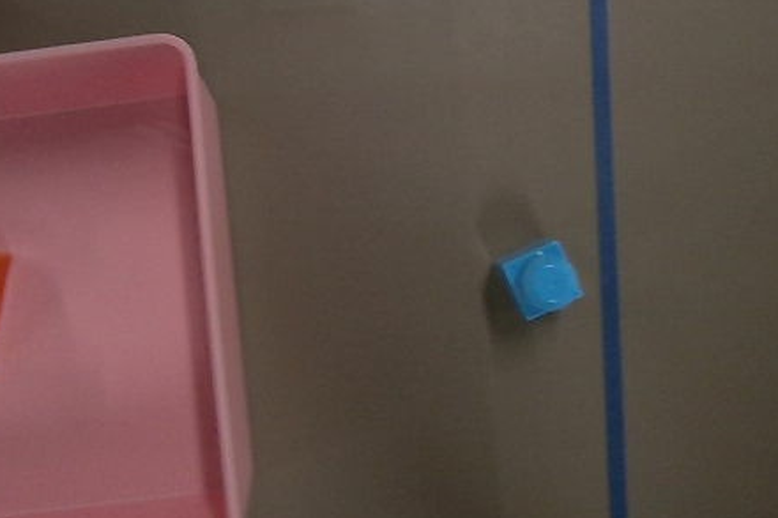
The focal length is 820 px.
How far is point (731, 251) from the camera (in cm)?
44.9
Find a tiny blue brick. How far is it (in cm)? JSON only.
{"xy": [540, 274], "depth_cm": 39.6}
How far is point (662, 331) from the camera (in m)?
0.45
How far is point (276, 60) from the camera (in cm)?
46.3
